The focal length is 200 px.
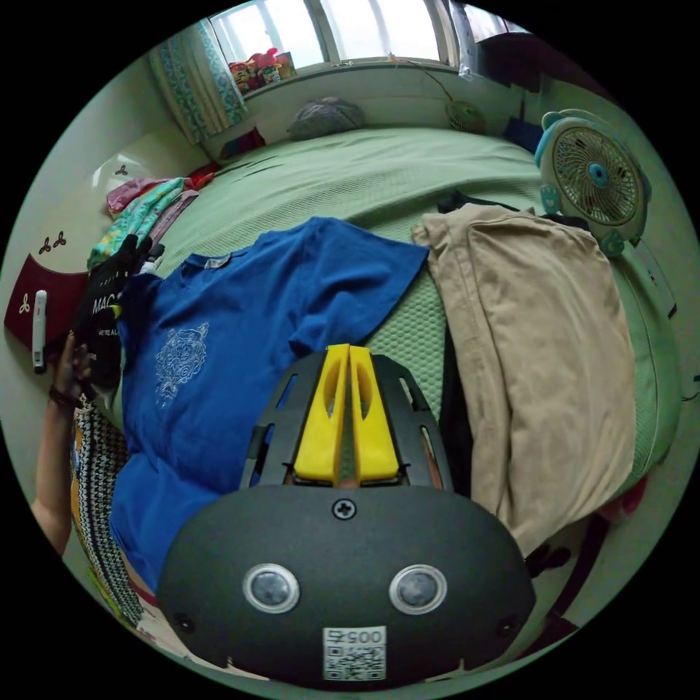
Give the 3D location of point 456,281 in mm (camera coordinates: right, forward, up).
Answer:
(105, 183, 75)

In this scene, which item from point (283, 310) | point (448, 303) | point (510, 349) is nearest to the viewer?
point (510, 349)

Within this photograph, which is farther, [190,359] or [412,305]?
[190,359]

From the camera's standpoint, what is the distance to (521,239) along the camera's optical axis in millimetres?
169

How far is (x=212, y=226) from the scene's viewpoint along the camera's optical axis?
0.395 metres

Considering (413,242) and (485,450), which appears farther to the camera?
(413,242)

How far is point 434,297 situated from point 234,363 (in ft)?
0.819

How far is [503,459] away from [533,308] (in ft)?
0.462

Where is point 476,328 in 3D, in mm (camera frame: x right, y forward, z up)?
(107, 156, 23)

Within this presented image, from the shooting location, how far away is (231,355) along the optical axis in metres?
0.234

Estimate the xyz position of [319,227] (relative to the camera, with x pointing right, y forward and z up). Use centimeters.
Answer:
(-4.9, 25.3, 18.1)

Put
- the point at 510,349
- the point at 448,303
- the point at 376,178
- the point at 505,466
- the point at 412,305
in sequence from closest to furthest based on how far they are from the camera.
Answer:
1. the point at 505,466
2. the point at 510,349
3. the point at 448,303
4. the point at 412,305
5. the point at 376,178

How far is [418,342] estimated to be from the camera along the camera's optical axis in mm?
197

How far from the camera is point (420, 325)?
0.203 metres

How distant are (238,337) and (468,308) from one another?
10.58 inches

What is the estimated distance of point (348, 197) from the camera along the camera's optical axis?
1.098ft

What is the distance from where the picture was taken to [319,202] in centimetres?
34.6

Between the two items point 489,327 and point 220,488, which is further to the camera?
point 220,488

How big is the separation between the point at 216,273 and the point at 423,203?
0.375 meters

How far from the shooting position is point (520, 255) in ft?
0.527

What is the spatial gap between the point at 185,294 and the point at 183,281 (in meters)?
0.035

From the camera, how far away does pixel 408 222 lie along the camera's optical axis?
10.37 inches

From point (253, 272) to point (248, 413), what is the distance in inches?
7.95
